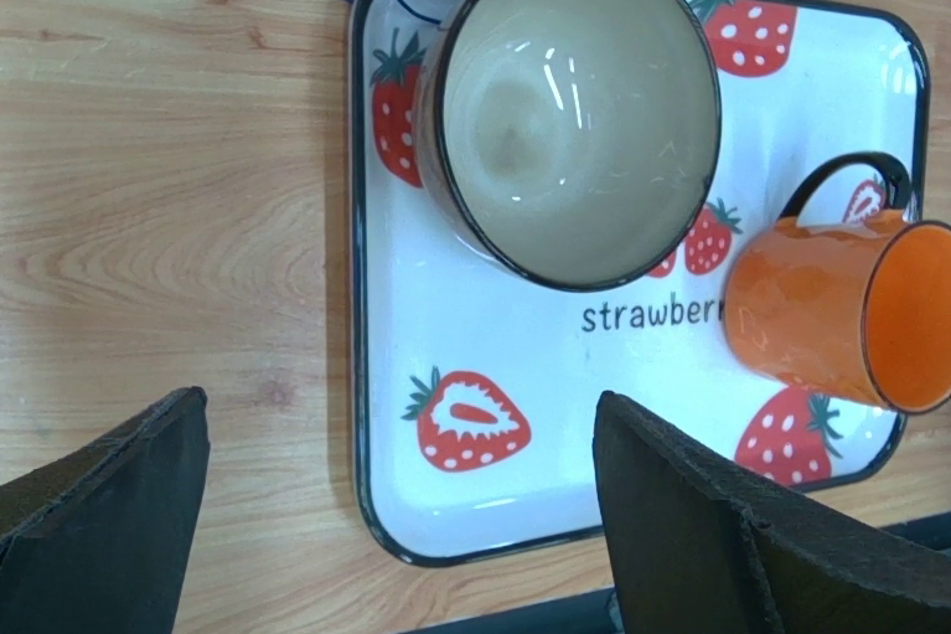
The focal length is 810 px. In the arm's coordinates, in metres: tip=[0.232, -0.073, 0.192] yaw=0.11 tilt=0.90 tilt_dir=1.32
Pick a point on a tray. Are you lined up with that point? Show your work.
Tray: at (477, 339)
Going straight down, the gripper lands at: (209, 334)
Error right in the picture ≈ 0.121 m
Error up in the picture ≈ -0.004 m
Picture right, in the arm's axes = (cos(yaw), sin(yaw)) = (cos(0.11), sin(0.11)) = (0.994, 0.110)
Picture up, in the arm's axes = (-sin(yaw), cos(yaw)) = (-0.110, 0.994)
Move = error right × picture right + error up × picture up = 0.121 × (0.994, 0.110) + (-0.004) × (-0.110, 0.994) = (0.121, 0.009) m
Goal = tip + move = (0.232, -0.073) + (0.121, 0.009) = (0.353, -0.064) m
Distance to move = √(0.121² + 0.009²) = 0.121 m
Lined up (within 0.02 m)? 0.121 ≥ 0.02, so no
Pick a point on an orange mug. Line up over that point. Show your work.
Orange mug: at (853, 295)
Going straight down, the gripper lands at: (209, 334)
Error right in the picture ≈ 0.268 m
Error up in the picture ≈ 0.018 m
Picture right, in the arm's axes = (cos(yaw), sin(yaw)) = (cos(0.11), sin(0.11)) = (0.994, 0.110)
Picture up, in the arm's axes = (-sin(yaw), cos(yaw)) = (-0.110, 0.994)
Move = error right × picture right + error up × picture up = 0.268 × (0.994, 0.110) + 0.018 × (-0.110, 0.994) = (0.264, 0.047) m
Goal = tip + move = (0.232, -0.073) + (0.264, 0.047) = (0.496, -0.026) m
Distance to move = √(0.264² + 0.047²) = 0.268 m
Lined up already (within 0.02 m)? 0.268 ≥ 0.02, so no
